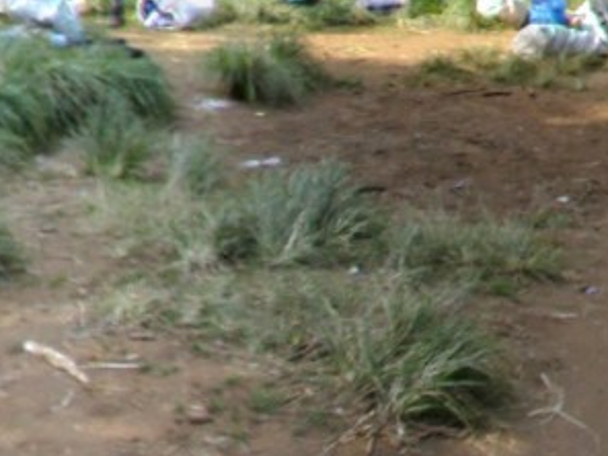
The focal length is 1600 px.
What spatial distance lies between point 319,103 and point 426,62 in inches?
66.4

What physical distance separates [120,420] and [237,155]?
378cm

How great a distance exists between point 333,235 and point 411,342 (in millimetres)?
1395

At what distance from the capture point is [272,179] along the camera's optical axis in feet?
22.6

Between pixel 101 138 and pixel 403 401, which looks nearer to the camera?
pixel 403 401

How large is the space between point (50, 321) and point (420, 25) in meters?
9.21

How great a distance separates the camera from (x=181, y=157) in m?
7.69

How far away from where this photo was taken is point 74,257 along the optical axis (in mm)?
6463

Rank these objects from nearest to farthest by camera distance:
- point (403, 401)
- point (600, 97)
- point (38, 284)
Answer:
point (403, 401)
point (38, 284)
point (600, 97)

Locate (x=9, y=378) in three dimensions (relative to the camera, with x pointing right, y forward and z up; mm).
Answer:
(-957, 5241, -488)

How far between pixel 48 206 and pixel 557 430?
2903 millimetres

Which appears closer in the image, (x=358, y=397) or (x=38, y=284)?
(x=358, y=397)

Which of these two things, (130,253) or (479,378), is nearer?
(479,378)

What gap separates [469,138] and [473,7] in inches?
219

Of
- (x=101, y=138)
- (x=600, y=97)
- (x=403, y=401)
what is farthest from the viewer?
(x=600, y=97)

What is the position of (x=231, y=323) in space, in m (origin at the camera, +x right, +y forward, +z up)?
(-0.26, 5.64, -0.33)

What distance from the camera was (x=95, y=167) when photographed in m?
7.75

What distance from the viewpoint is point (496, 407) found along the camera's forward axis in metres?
5.18

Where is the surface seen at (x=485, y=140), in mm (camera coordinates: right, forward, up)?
(1061, 9367, 511)

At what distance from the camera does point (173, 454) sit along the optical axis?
4.82 m

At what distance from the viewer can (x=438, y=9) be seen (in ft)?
50.4

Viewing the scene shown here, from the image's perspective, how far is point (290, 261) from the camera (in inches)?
250

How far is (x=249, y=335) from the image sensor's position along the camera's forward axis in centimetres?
557
